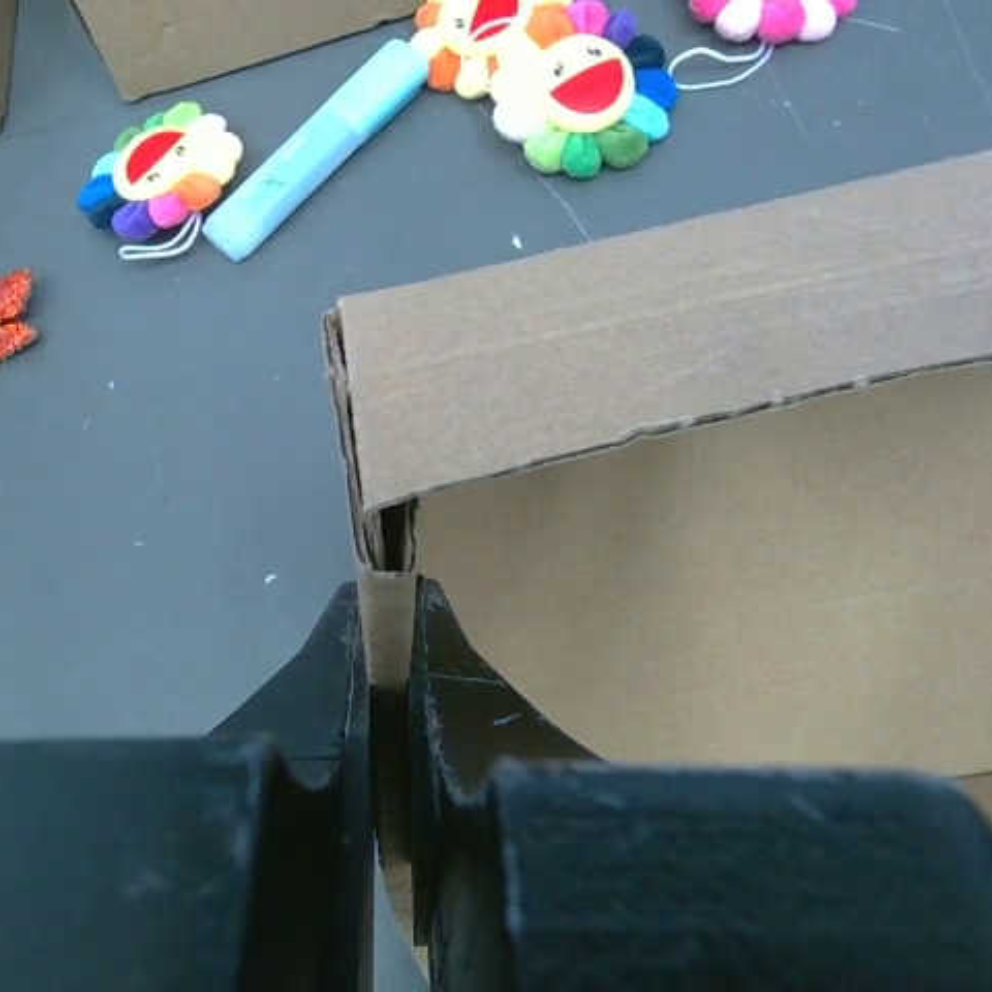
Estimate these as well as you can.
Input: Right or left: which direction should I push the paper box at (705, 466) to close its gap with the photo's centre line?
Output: Left.
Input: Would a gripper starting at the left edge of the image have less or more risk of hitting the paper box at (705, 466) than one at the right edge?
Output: Less.
